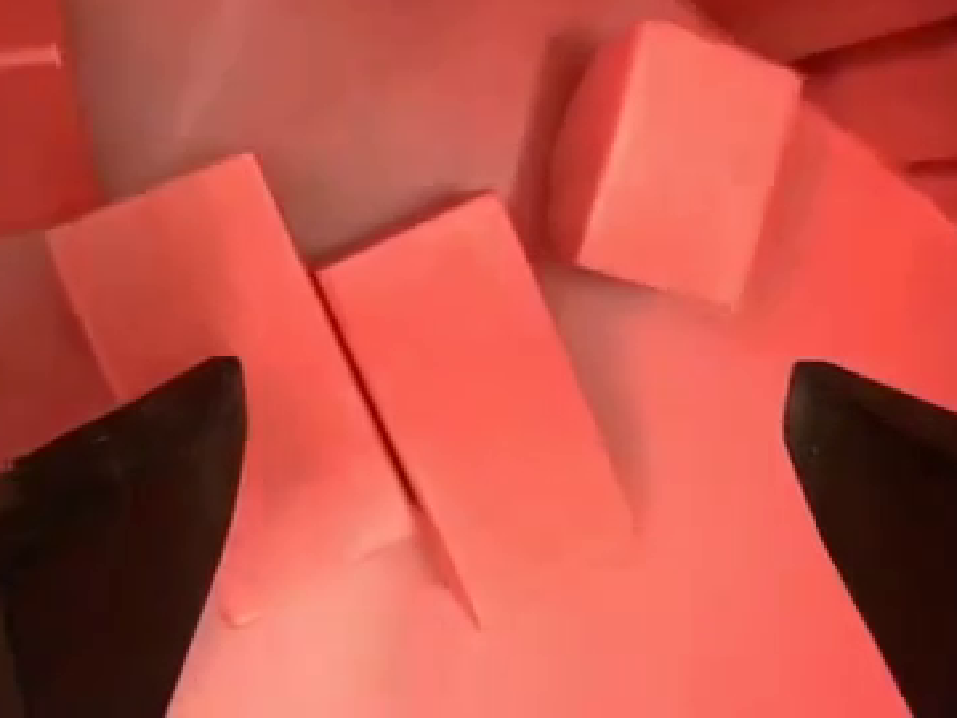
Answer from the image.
Prompt: To pick up the small red block at column 684, row 105, how wide is it across, in centimetres? Tell me briefly.
Response: Somewhere near 3.4 centimetres.

